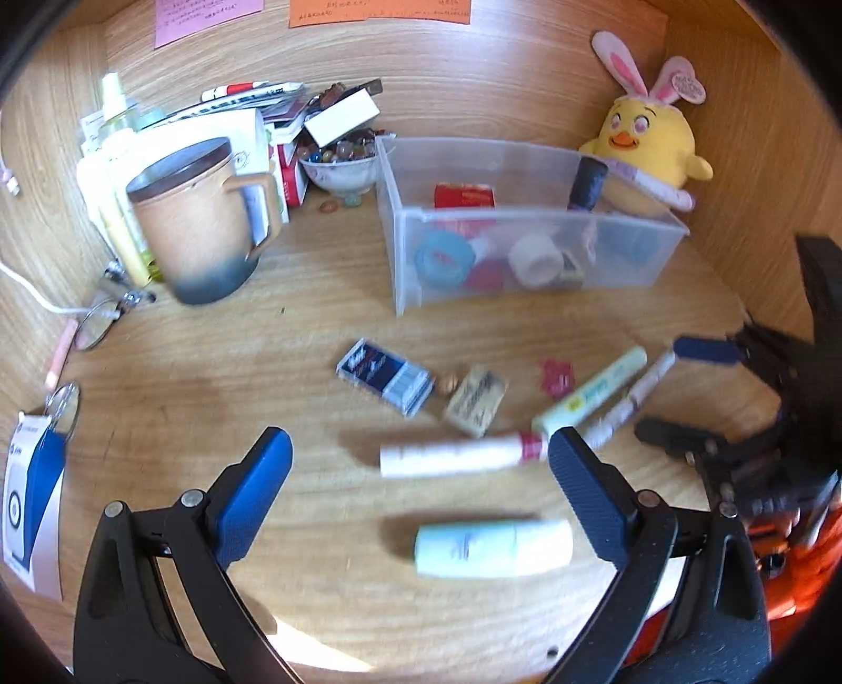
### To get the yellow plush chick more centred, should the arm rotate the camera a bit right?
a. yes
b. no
a.

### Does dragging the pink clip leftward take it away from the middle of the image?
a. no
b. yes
a.

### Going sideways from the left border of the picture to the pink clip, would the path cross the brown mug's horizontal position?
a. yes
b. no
a.

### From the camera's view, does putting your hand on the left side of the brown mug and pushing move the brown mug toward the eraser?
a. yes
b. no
a.

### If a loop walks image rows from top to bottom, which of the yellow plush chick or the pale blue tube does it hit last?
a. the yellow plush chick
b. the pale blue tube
b.

